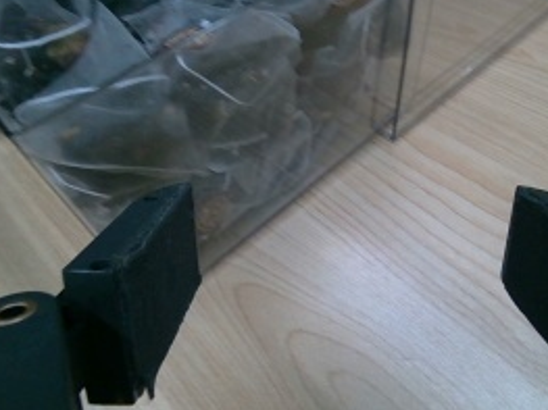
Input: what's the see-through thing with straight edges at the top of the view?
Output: It's a clear plastic container with walls you can see through.
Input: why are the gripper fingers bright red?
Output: They aren't red, the gripper fingers are black or very dark.
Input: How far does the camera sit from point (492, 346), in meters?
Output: 0.158
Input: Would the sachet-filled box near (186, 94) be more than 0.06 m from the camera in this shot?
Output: Yes.
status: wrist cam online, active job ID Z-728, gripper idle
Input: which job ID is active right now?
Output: The active job ID is Z-728.
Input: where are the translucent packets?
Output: inside the clear container
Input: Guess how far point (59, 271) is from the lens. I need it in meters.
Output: 0.200
